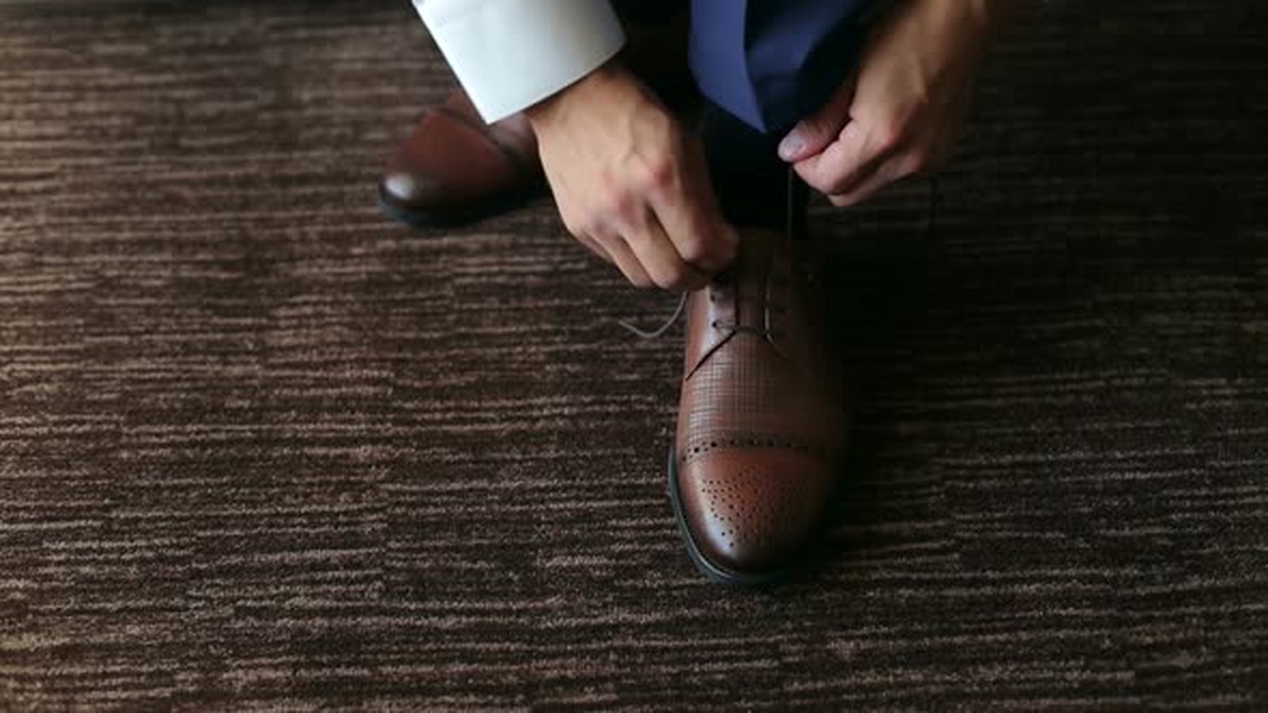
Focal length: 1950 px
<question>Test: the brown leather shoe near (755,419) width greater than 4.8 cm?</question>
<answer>Yes.</answer>
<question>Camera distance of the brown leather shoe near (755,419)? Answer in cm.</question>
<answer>110.0</answer>
